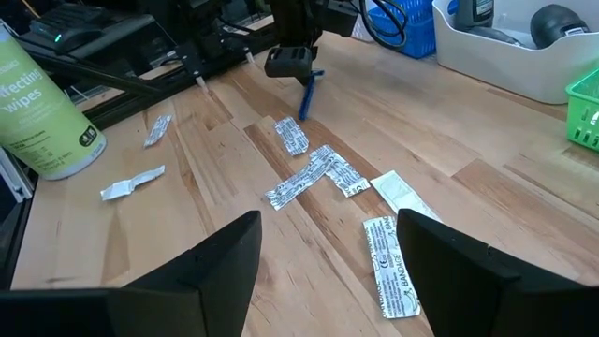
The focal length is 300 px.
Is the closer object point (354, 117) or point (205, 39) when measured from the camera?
point (354, 117)

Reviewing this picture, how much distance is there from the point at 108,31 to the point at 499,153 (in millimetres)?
927

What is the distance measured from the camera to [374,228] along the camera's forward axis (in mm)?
272

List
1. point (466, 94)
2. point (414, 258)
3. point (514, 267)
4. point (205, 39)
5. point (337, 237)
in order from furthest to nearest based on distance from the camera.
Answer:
1. point (205, 39)
2. point (466, 94)
3. point (337, 237)
4. point (414, 258)
5. point (514, 267)

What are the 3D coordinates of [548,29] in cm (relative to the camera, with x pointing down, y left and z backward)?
(-16.4, -28.9, -35.7)

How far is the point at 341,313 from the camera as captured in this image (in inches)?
9.11

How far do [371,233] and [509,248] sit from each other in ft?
0.349

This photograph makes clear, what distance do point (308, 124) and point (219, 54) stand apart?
0.981 ft

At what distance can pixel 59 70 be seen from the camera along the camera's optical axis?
1.564ft

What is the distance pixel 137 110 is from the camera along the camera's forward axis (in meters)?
0.565

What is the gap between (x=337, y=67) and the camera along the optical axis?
0.498 meters

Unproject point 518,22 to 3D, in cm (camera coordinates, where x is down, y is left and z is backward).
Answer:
(-20.5, -30.1, -42.6)

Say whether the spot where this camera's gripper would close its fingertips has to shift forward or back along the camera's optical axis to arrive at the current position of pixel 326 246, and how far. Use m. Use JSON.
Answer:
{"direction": "forward", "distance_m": 0.165}

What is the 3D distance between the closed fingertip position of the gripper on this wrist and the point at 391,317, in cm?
15.1

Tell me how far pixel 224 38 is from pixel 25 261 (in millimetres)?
479

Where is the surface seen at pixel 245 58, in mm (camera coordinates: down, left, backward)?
(-219, 119, -607)

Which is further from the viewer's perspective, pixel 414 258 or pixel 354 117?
pixel 354 117

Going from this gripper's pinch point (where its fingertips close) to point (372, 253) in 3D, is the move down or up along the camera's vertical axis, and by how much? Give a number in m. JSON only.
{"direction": "down", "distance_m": 0.053}

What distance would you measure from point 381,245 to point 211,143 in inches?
11.23

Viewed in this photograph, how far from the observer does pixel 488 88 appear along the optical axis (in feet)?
1.215

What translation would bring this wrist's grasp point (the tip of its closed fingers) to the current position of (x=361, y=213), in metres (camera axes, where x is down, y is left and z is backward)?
(0.025, -0.043, -0.180)

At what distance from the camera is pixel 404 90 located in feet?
1.341

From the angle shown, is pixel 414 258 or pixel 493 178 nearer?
pixel 414 258

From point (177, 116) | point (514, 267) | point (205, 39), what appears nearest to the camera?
point (514, 267)

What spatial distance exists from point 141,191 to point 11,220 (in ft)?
0.655

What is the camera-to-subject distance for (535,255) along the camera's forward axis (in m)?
0.225

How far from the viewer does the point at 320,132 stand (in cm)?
39.1
